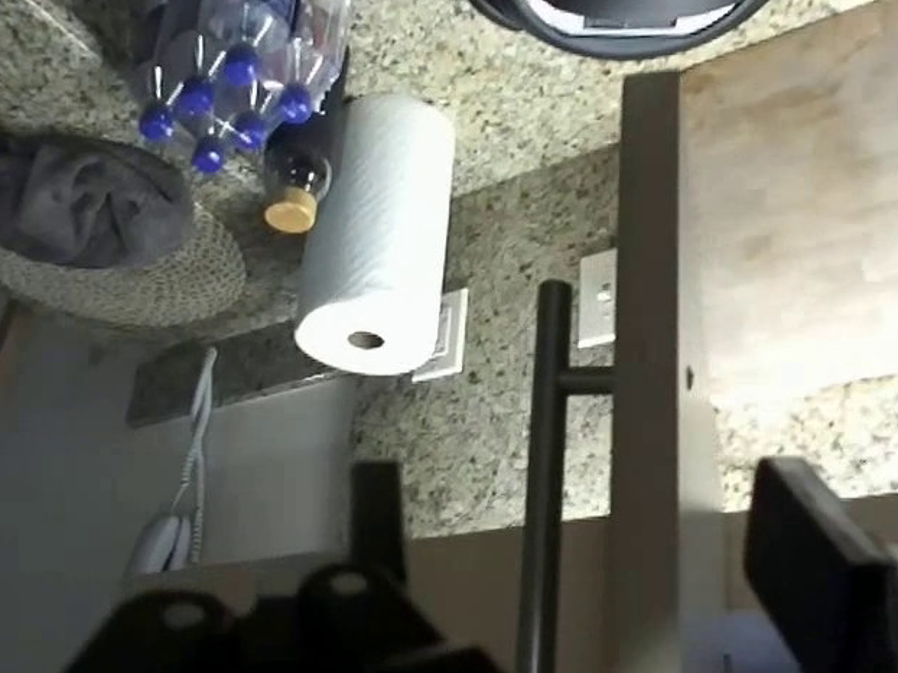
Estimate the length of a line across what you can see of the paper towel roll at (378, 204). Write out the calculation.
Physical size ~ 30.3 cm
Opposite edges: (362, 372), (390, 95)
Size in the image = sqrt((390 - 362)**2 + (372 - 95)**2) = 278 px
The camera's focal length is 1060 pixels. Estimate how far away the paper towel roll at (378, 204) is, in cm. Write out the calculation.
Distance from the camera = focal length * physical size / size in the image = 1060 * 30.3 / 278 = 115.5 cm
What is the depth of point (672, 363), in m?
0.287
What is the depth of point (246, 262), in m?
1.265
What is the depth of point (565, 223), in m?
1.155
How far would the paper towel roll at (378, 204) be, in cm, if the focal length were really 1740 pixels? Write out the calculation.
Distance from the camera = focal length * physical size / size in the image = 1740 * 30.3 / 278 = 189.6 cm
